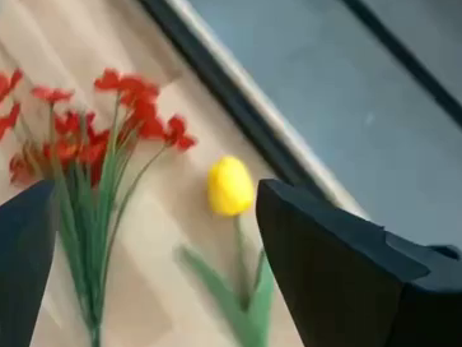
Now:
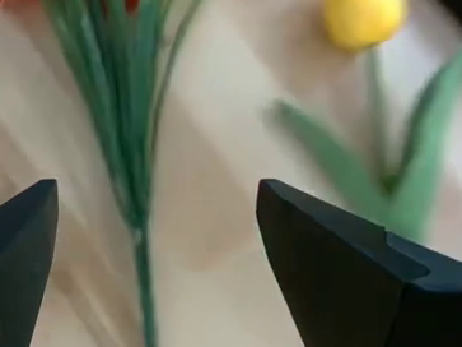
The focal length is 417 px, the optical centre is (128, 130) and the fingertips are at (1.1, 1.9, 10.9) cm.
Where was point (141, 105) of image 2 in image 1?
[99, 243]
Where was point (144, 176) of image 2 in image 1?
[99, 294]
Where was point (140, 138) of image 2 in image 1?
[97, 267]
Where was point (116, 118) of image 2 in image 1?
[82, 251]
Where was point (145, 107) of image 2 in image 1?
[102, 246]
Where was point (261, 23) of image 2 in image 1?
[174, 195]
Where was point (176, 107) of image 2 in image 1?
[120, 248]
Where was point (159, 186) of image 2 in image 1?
[107, 304]
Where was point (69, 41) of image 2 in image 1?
[55, 203]
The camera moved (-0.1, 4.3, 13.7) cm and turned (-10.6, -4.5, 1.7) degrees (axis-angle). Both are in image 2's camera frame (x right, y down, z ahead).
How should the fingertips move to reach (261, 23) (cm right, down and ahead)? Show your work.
Same point in image 1: (174, 195)
Lens distortion: small
With the camera's turn undone = (174, 195) rotated by (10.6, 4.5, -1.7) degrees = (208, 116)
Disparity in y = 116 - 23 = 93 px
Pixels from centre = 116 - 130 = -14 px
Depth = (focal length × move down - pixels from centre × move ahead) / disparity = (417 × 4.3 - (-14) × 13.7) / 93 = (1793.1 - (-191.8)) / 93 = 1984.9 / 93 = 21.3 cm
Right of the camera = (x - centre x) × depth / focal length = (261 - 128) × 21.3 / 417 = 6.8 cm
Down from the camera = (y - centre y) × depth / focal length = (23 - 130) × 21.3 / 417 = -5.5 cm
Offset = (right, down, depth) - fingertips = (6.8, -5.5, 21.3) - (1.1, 1.9, 10.9) = (5.7, -7.4, 10.4) cm
If I closed now, would that point be between the fingertips? no
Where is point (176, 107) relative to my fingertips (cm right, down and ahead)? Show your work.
Same point in image 1: (120, 248)
Lens distortion: small
With the camera's turn undone = (120, 248) rotated by (10.6, 4.5, -1.7) degrees = (155, 168)
Disparity in y = 168 - 107 = 61 px
Pixels from centre = 168 - 130 = 38 px
Depth = (focal length × move down - pixels from centre × move ahead) / disparity = (417 × 4.3 - 38 × 13.7) / 61 = (1793.1 - 520.6) / 61 = 1272.5 / 61 = 20.9 cm
Right of the camera = (x - centre x) × depth / focal length = (176 - 128) × 20.9 / 417 = 2.4 cm
Down from the camera = (y - centre y) × depth / focal length = (107 - 130) × 20.9 / 417 = -1.2 cm
Offset = (right, down, depth) - fingertips = (2.4, -1.2, 20.9) - (1.1, 1.9, 10.9) = (1.3, -3.1, 10.0) cm
If I closed now, would that point be between the fingertips? no
